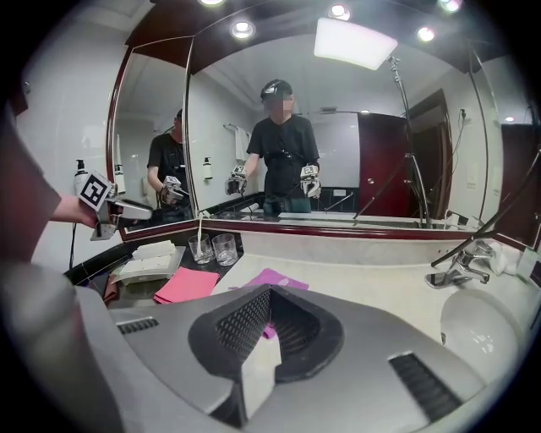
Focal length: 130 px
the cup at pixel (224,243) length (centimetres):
11.3
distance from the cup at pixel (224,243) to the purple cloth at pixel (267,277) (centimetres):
17.3
